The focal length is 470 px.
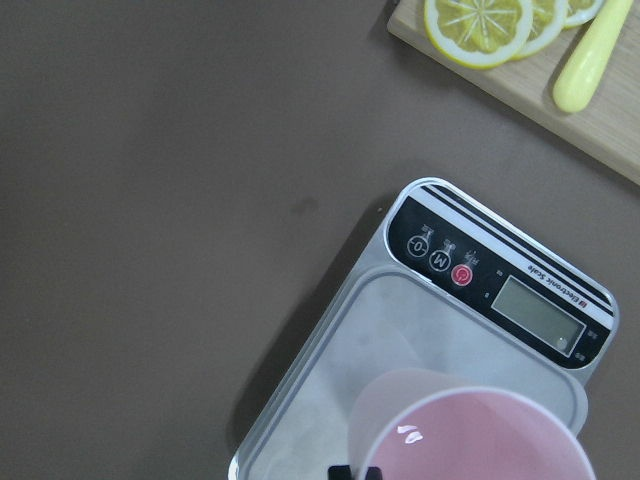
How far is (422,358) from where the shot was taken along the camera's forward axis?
0.24 meters

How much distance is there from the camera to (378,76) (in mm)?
269

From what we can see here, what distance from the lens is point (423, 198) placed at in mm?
252

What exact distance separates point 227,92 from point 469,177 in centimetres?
14.8

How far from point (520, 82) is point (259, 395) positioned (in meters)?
0.23

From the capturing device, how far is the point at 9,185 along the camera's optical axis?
0.25m

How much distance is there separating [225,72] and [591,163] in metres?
0.22

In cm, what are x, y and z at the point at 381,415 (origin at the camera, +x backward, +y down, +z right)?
(-18.4, 6.8, 2.4)

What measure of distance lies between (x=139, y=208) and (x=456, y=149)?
18.5cm

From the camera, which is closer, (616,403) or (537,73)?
(537,73)

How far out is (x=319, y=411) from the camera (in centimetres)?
23.1

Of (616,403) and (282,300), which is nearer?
(282,300)

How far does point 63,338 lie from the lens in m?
0.26

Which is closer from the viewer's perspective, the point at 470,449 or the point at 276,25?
the point at 470,449

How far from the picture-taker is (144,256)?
10.17 inches

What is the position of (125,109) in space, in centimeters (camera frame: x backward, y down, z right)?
(-25.6, -7.4, -10.8)

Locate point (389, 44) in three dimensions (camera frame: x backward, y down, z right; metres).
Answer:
(-0.270, -0.115, 0.040)

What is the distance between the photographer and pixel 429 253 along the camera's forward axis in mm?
251

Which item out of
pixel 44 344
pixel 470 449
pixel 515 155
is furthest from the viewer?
pixel 515 155

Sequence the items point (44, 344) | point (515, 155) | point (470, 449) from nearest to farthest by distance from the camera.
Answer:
point (470, 449) → point (44, 344) → point (515, 155)

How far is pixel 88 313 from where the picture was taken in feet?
0.84

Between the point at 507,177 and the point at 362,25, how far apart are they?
0.12 meters

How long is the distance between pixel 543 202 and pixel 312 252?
14.2cm
